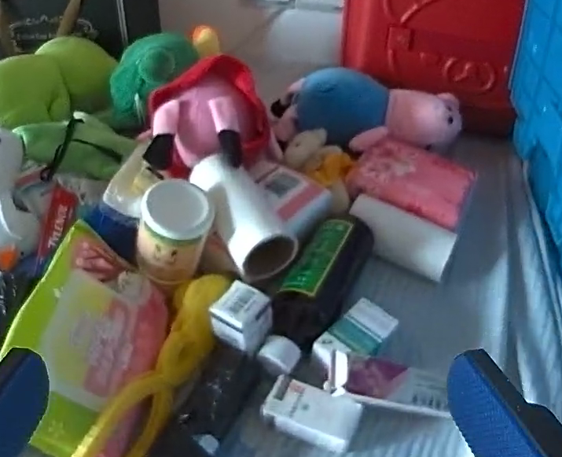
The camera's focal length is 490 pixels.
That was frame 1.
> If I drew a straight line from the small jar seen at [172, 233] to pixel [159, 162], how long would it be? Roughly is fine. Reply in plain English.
In the real scene, the small jar seen at [172, 233] and pixel [159, 162] are separated by 8 cm, point to point.
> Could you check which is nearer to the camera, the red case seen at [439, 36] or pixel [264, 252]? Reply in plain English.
Of pixel [264, 252] and the red case seen at [439, 36], the one nearer the lens is pixel [264, 252].
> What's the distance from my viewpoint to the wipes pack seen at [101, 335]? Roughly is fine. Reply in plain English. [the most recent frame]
The distance between the lens and the wipes pack seen at [101, 335] is 32 cm.
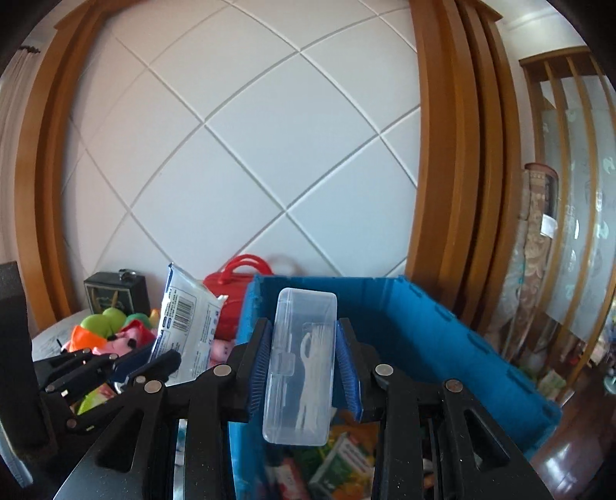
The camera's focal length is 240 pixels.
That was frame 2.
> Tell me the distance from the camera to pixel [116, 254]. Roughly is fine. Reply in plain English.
The distance between the lens and pixel [116, 254] is 74 cm.
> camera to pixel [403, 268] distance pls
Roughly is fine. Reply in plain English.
Relative to the camera, pixel [403, 268] sits at a depth of 85 cm.
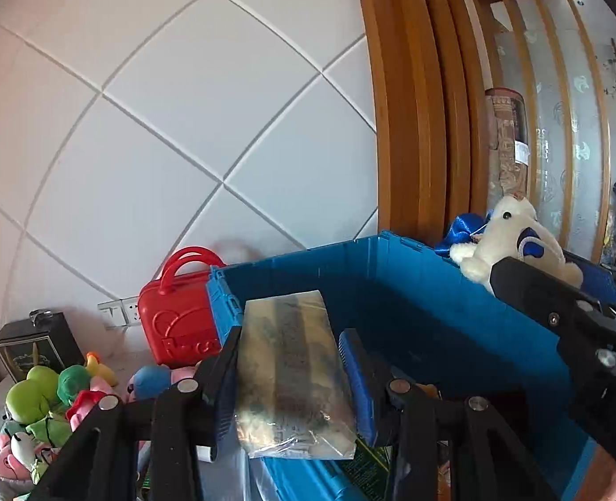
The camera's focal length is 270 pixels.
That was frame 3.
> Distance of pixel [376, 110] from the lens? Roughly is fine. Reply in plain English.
The estimated depth of pixel [376, 110] from the camera is 68 cm.
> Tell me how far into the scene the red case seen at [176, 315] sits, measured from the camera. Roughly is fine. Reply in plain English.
The estimated depth of the red case seen at [176, 315] from the camera is 52 cm.
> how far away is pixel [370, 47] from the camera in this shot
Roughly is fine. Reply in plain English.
Looking through the camera, pixel [370, 47] is about 62 cm away.
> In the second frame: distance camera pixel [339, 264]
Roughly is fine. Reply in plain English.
Measured from the camera, pixel [339, 264] is 83 cm away.
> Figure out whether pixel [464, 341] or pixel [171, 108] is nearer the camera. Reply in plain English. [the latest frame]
Comparing pixel [171, 108] with pixel [464, 341], the nearer to the camera is pixel [464, 341].
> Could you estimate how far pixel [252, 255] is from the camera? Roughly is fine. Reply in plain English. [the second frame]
The z-distance from the camera to pixel [252, 255] is 73 cm.
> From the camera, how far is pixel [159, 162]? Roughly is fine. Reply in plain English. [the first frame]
The distance from the camera to pixel [159, 162] is 38 cm.
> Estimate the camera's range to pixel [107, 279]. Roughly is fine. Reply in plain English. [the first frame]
Looking through the camera, pixel [107, 279] is about 34 cm away.
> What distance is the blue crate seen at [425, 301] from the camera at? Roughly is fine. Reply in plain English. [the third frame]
The camera is separated from the blue crate seen at [425, 301] by 51 cm.
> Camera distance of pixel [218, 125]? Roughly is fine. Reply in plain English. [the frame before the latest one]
The camera's distance to pixel [218, 125] comes out to 65 cm.
